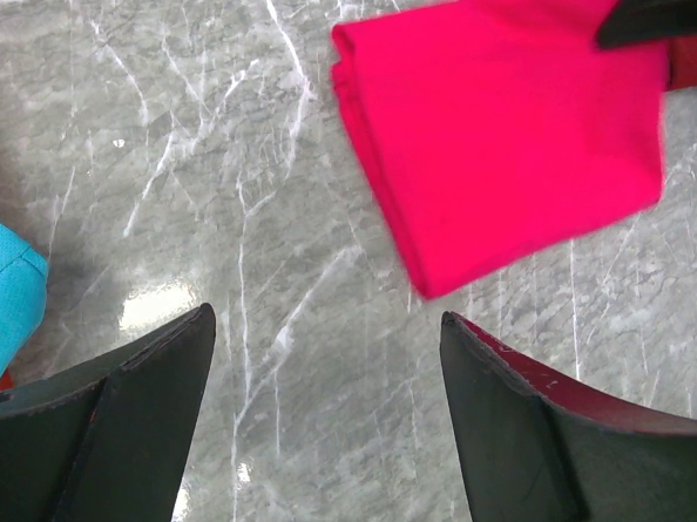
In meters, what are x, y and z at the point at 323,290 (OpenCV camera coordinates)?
(-0.019, 0.022, 0.344)

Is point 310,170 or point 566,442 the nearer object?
point 566,442

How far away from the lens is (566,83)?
1.294 ft

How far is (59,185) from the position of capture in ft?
1.000

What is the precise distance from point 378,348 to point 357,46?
0.233 meters

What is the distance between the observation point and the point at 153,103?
1.084 feet

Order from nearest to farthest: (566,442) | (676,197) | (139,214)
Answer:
1. (566,442)
2. (139,214)
3. (676,197)

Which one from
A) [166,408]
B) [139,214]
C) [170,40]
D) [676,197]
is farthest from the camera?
[676,197]

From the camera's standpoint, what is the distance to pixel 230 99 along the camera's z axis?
347 mm

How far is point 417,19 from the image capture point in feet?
1.230

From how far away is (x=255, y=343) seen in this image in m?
0.325

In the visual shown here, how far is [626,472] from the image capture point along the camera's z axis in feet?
0.171

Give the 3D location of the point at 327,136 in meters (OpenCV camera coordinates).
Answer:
(-0.016, -0.098, 0.364)

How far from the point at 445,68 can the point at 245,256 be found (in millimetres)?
220

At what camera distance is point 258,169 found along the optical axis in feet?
1.131

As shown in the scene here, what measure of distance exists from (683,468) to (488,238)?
332mm

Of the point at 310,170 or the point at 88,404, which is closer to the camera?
the point at 88,404

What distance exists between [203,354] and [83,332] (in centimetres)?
20.6

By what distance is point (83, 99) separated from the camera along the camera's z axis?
1.042 feet

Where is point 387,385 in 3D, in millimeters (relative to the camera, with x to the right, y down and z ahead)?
(30, 94, 347)

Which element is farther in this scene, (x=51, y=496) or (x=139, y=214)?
(x=139, y=214)

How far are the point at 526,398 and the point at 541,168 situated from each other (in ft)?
1.142

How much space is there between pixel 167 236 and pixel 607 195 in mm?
367
